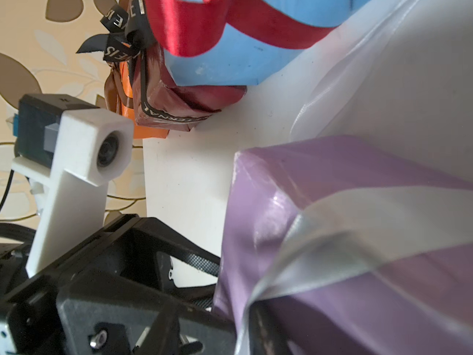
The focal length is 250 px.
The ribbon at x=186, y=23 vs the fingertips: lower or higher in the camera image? higher
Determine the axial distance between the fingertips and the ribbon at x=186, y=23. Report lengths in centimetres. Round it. 4
